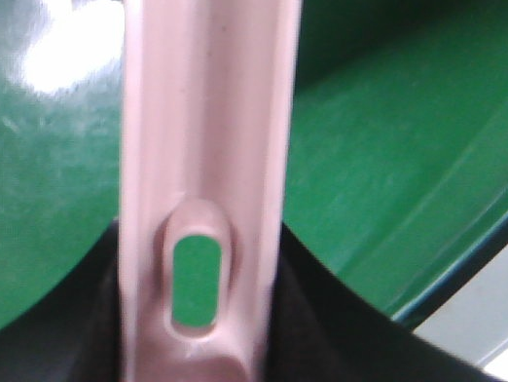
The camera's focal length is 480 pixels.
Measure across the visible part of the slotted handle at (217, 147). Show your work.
Actual size ≈ 3.3 cm
Endpoints: (121, 147), (287, 148)
Size in the image = √((287 - 121)² + (148 - 147)²) = 166 px
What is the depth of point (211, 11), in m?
0.109
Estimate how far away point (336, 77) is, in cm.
17.4
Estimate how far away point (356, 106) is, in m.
0.180
